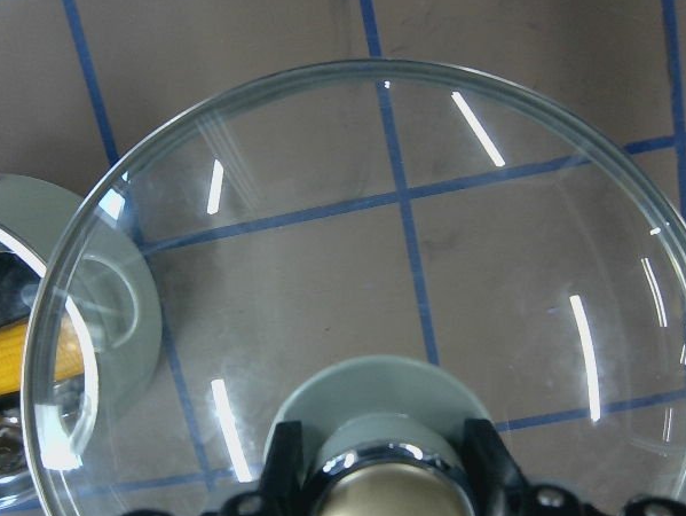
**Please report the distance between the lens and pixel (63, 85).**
Approximately 455 mm

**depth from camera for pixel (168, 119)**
Approximately 458 mm

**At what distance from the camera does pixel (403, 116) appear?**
Approximately 426 mm

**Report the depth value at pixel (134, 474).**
Approximately 519 mm

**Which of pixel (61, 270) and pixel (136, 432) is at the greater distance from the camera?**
Pixel (136, 432)

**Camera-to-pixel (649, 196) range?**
Approximately 177 mm

